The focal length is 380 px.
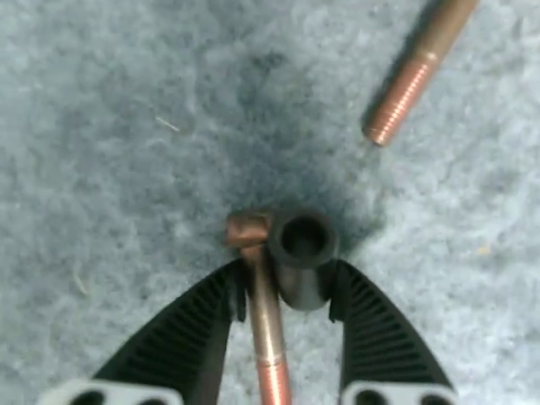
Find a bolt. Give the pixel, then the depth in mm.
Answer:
(257,291), 114 mm

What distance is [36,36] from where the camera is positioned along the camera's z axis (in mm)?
120

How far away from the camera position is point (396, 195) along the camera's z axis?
125 mm

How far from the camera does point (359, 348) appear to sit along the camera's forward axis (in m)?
0.088

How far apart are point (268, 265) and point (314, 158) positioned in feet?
0.124

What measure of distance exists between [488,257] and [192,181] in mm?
100

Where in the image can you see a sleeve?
[304,254]

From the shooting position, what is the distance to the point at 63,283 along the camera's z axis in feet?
0.406

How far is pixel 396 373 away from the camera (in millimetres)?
81

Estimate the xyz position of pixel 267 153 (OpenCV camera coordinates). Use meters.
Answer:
(-0.004, -0.016, 0.124)

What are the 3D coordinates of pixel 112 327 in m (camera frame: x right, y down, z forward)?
(-0.055, 0.041, 0.125)

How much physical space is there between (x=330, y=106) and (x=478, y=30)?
5.4cm

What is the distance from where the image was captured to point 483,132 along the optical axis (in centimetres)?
12.5

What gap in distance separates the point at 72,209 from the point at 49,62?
4.7cm

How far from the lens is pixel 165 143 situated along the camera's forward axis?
4.83 inches

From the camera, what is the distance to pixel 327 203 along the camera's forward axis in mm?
125
